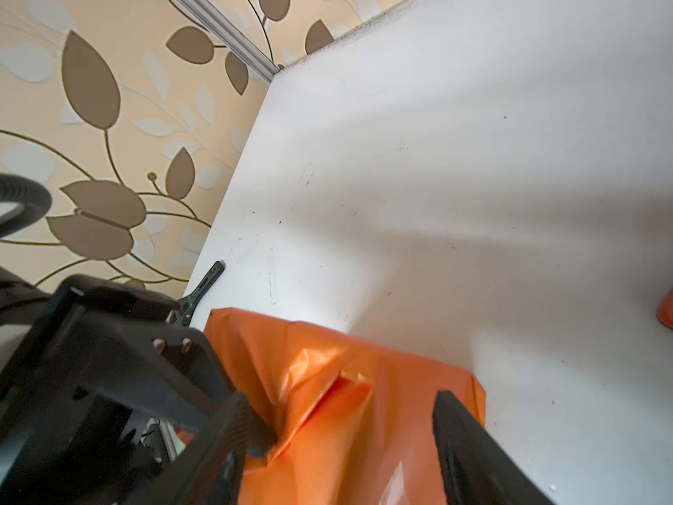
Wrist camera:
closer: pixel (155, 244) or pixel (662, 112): pixel (662, 112)
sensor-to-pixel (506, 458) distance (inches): 2.6
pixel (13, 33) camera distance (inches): 18.6
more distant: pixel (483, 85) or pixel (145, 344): pixel (483, 85)
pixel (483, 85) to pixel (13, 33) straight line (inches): 28.9
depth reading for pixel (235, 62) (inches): 27.5
